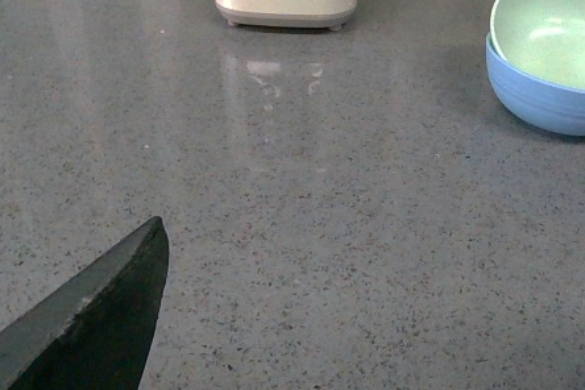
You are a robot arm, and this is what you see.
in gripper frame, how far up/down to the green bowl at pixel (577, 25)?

75 millimetres down

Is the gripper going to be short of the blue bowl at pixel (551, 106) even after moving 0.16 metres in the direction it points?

yes

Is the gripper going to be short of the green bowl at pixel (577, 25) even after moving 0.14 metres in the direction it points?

yes

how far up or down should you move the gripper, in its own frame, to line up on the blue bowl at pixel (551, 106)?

101 millimetres down

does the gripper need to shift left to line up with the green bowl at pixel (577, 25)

no

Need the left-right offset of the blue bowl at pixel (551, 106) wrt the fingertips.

144 millimetres right

